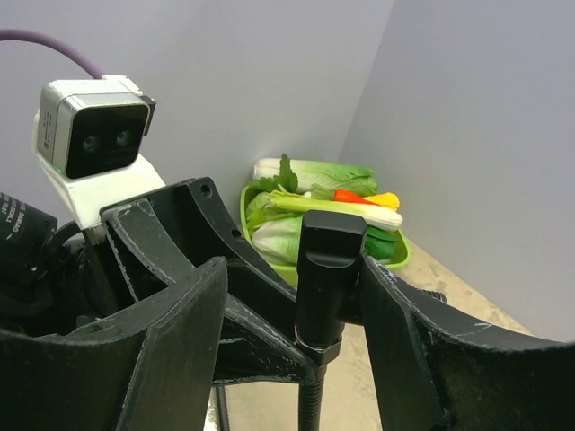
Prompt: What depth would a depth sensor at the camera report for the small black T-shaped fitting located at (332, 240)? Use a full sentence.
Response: The z-distance from the camera to the small black T-shaped fitting located at (332, 240) is 0.131 meters.

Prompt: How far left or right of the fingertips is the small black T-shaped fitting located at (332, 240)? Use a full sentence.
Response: The horizontal offset in the image from the tool tip to the small black T-shaped fitting located at (332, 240) is 0.015 meters to the right.

